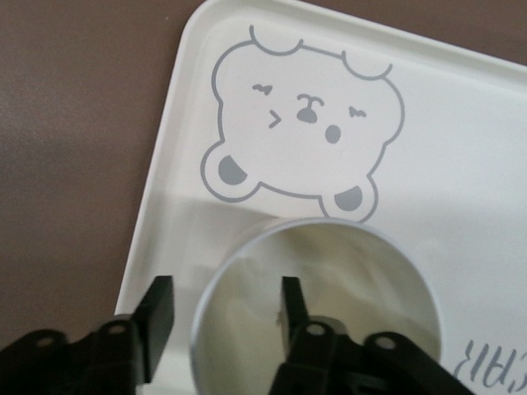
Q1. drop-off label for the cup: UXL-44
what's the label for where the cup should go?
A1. the cup should go to UXL-44.

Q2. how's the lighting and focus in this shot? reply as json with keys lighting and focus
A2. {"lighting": "dim", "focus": "slightly soft"}

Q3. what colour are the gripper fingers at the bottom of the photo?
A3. the gripper fingers are black.

Q4. What's the straight-line gap from fingertip to the cup @ (347, 289) in cm? Tell me briefly.
A4. Estimated at 6.4 centimetres.

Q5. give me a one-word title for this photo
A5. bear

Q6. To point the jaws dead-on at the tray @ (483, 143), how much should they move horizontally and vertically in the tool frame in cm? Tell me briefly.
A6. Move 14.0 centimetres right and 7.0 centimetres up.

